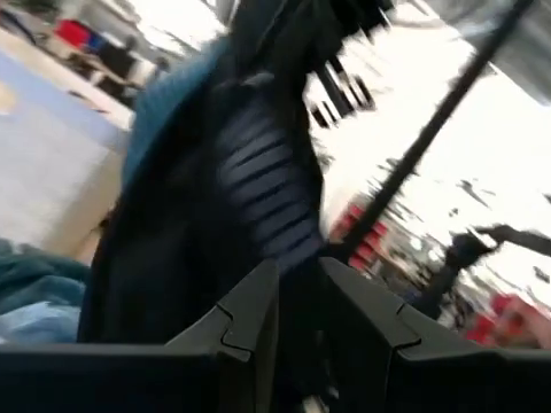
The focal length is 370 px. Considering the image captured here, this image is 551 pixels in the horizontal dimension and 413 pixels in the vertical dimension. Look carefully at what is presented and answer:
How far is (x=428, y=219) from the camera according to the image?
4059 millimetres

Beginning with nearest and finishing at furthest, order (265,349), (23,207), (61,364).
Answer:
(61,364), (265,349), (23,207)

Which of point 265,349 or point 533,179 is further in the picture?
point 533,179

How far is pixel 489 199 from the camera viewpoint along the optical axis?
3975mm

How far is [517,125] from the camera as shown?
3813mm

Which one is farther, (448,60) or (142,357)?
(448,60)

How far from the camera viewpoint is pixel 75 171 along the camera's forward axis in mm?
367

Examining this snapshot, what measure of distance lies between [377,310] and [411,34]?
4.458 m

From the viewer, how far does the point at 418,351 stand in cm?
5.6

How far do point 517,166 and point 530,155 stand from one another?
0.158 metres

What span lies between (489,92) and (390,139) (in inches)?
41.33

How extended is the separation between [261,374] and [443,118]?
88.4 cm

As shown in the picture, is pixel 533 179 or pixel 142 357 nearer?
pixel 142 357

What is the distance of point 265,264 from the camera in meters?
0.099

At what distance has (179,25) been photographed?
3.524m

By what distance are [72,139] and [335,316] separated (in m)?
0.362

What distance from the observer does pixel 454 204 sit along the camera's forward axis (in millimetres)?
4023

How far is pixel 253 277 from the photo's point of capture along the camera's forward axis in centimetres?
8.8

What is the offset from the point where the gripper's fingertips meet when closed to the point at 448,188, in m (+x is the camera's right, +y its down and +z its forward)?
(1.818, -0.208, 3.900)

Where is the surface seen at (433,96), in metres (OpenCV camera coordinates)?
(1.606, -1.119, 3.866)

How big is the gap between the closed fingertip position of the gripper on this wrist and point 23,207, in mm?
373

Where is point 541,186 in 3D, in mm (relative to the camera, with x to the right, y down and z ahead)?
(2677, -202, 3844)

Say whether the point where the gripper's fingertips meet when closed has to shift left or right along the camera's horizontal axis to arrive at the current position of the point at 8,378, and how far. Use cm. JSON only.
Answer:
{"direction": "left", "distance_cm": 3.0}

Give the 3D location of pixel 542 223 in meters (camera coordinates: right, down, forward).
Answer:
(2.700, 0.170, 3.856)

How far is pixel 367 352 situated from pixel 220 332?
0.025m

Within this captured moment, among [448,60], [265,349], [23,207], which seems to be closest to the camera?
[265,349]

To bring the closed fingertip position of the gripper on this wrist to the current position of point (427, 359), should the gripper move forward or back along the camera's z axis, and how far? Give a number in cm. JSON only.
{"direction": "back", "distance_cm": 6.2}
